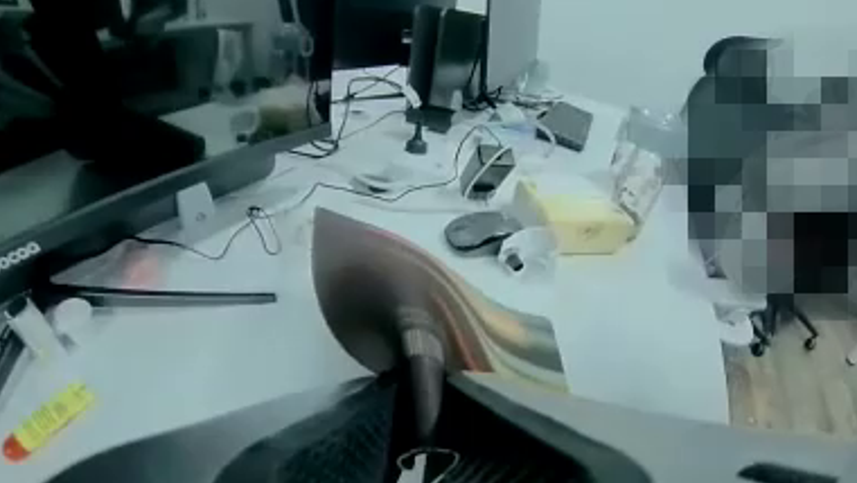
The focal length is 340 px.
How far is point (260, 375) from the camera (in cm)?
22.5
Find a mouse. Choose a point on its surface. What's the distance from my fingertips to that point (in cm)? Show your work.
Where the fingertips would meet: pixel (437, 362), depth ≈ 11.0 cm
Mouse: pixel (479, 233), depth ≈ 37.3 cm
Forward = object depth − fingertip depth = 37.3 − 11.0 = 26.3 cm
Right of the fingertips ≈ 6.4 cm
Down from the fingertips ≈ -2.3 cm
Distance = √(forward² + right² + down²) = √(26.3² + 6.4² + (-2.3)²) = 27.2 cm
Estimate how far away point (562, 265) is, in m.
0.38
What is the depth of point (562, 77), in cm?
179.7
